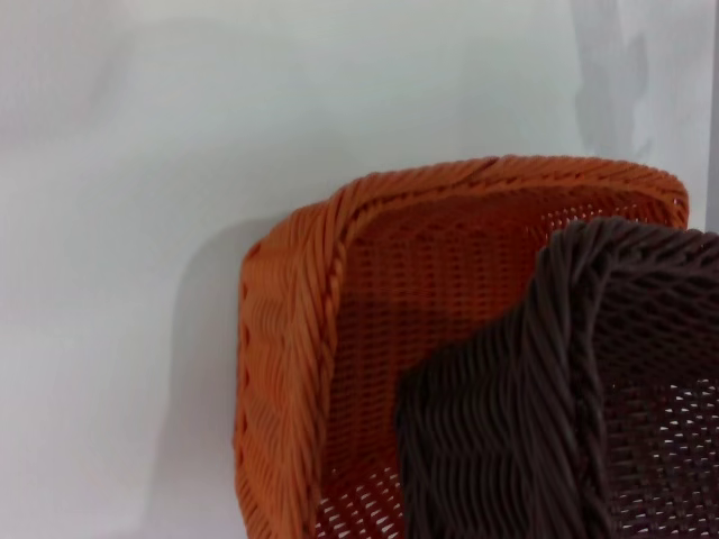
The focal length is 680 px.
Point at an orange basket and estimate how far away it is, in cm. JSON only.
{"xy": [385, 272], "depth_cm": 35.6}
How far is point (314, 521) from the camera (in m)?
0.240
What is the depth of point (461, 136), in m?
0.390
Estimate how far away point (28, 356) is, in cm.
25.5
